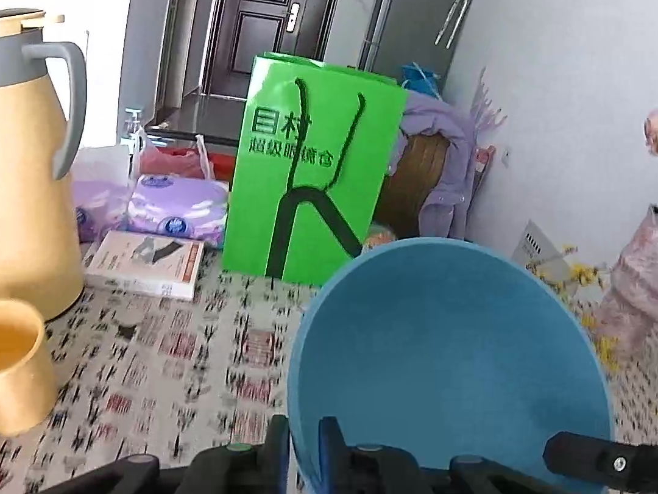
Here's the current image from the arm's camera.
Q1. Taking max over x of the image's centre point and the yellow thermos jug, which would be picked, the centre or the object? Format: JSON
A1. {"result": "the centre"}

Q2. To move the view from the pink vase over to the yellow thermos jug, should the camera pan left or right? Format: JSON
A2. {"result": "left"}

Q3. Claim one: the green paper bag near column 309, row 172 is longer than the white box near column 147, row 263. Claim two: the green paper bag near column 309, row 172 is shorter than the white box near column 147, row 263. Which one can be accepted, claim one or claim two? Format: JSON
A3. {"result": "claim one"}

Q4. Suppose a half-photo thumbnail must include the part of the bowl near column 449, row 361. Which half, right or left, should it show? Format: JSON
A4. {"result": "right"}

